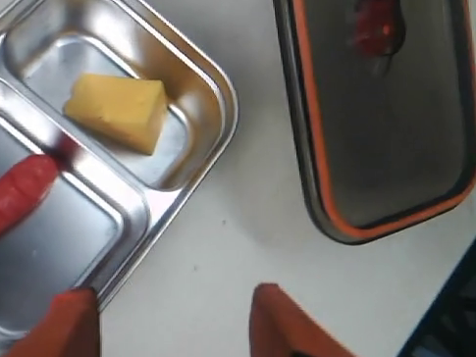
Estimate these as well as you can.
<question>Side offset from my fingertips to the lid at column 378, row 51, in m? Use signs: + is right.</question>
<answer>0.116</answer>
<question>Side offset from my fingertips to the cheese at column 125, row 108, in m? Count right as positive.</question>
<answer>-0.031</answer>
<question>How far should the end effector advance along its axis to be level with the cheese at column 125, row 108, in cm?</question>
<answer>20.7</answer>
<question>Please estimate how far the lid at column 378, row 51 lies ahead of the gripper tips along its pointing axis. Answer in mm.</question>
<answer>187</answer>
